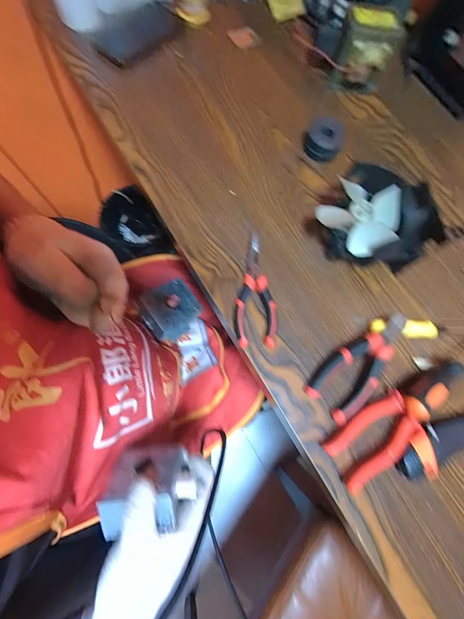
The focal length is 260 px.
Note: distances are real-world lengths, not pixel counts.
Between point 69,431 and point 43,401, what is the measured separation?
36mm

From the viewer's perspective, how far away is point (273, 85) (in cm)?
48.5

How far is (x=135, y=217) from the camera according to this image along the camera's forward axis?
100.7 cm

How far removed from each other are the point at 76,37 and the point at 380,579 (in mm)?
919

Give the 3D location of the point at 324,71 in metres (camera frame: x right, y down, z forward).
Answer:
(0.153, -0.393, 0.425)

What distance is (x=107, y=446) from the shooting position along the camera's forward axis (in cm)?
29.1

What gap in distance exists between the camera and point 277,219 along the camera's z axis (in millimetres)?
383

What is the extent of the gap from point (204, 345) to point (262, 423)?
627 millimetres

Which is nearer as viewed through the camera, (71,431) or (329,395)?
(71,431)

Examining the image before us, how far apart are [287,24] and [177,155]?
0.327 metres

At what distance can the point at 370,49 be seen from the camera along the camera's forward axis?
375 millimetres

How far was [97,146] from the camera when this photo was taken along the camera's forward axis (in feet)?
2.695

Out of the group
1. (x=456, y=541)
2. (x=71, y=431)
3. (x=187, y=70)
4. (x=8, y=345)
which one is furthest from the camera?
(x=187, y=70)

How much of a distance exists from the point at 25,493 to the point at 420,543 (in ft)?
1.286

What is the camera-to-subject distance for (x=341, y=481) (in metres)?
0.295

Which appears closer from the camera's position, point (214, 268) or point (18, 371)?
point (18, 371)

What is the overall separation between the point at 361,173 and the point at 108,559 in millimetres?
496

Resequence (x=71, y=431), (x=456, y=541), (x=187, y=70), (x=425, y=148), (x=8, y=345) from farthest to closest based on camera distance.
(x=187, y=70) > (x=425, y=148) > (x=456, y=541) > (x=71, y=431) > (x=8, y=345)

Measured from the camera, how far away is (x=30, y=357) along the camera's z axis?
0.210 metres

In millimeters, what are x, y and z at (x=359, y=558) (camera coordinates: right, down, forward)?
(245, 479, 495)

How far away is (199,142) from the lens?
0.422m

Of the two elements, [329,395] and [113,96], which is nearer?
[329,395]

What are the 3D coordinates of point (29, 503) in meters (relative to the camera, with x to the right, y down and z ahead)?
(-0.143, 0.136, 0.181)
